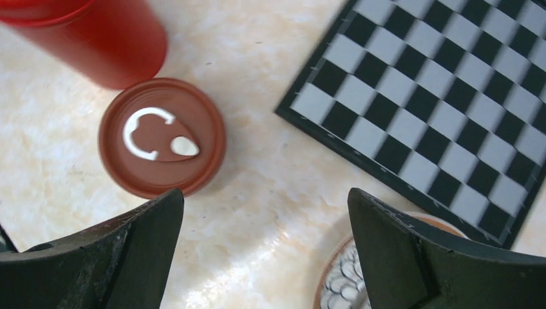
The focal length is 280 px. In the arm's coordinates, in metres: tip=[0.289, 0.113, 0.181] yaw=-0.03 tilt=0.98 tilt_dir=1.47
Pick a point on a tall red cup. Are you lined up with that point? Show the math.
Tall red cup: at (103, 35)
Going straight down, the gripper lands at: (252, 190)
Error right in the image ~ -0.124 m
Error up in the image ~ 0.121 m
Image right, in the arm's axes = (cos(yaw), sin(yaw)) = (cos(-0.03), sin(-0.03)) = (1.000, -0.030)
Image up, in the arm's axes = (-sin(yaw), cos(yaw)) = (0.030, 1.000)
Move = error right * image right + error up * image up = -0.124 * (1.000, -0.030) + 0.121 * (0.030, 1.000) = (-0.120, 0.125) m
New position = tip + move = (0.289, 0.113) + (-0.120, 0.125) = (0.169, 0.238) m
Distance to move = sqrt((-0.120)**2 + 0.125**2) = 0.173 m
Lined up (within 0.02 m)? 0.173 >= 0.02, so no
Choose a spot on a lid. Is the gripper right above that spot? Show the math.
Lid: at (161, 132)
Going straight down, the gripper lands at: (252, 190)
Error right in the image ~ -0.086 m
Error up in the image ~ 0.052 m
Image right, in the arm's axes = (cos(yaw), sin(yaw)) = (cos(-0.03), sin(-0.03)) = (1.000, -0.030)
Image up, in the arm's axes = (-sin(yaw), cos(yaw)) = (0.030, 1.000)
Move = error right * image right + error up * image up = -0.086 * (1.000, -0.030) + 0.052 * (0.030, 1.000) = (-0.084, 0.055) m
New position = tip + move = (0.289, 0.113) + (-0.084, 0.055) = (0.205, 0.168) m
Distance to move = sqrt((-0.084)**2 + 0.055**2) = 0.100 m
Lined up (within 0.02 m)? 0.100 >= 0.02, so no
